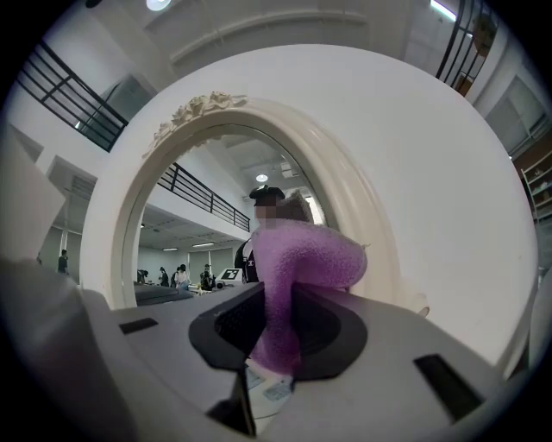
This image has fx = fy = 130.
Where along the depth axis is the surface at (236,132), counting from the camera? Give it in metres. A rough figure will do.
0.23
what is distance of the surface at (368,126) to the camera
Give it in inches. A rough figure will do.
5
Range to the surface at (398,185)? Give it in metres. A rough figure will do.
0.10
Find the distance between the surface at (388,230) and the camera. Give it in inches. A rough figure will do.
3
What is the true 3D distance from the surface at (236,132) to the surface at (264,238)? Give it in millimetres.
244
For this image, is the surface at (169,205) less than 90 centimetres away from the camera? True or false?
false
